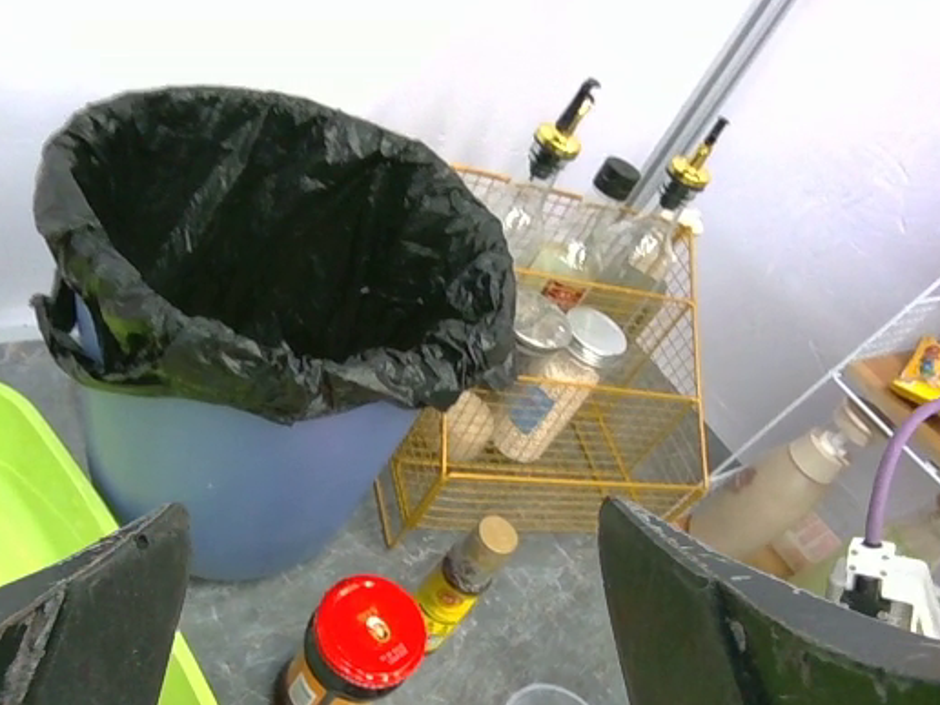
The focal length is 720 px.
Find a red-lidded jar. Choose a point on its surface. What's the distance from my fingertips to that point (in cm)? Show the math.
Where the fingertips would meet: at (391, 523), depth ≈ 14.9 cm
Red-lidded jar: at (365, 638), depth ≈ 39.9 cm
Ahead = object depth - fingertip depth = 39.9 - 14.9 = 25.0 cm
Right of the fingertips ≈ -1.9 cm
Down from the fingertips ≈ 9.7 cm
Straight-line distance = sqrt(ahead^2 + right^2 + down^2) = sqrt(25.0^2 + (-1.9)^2 + 9.7^2) = 26.9 cm
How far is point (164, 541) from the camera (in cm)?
13.5
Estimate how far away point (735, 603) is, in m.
0.09
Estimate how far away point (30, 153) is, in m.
0.53
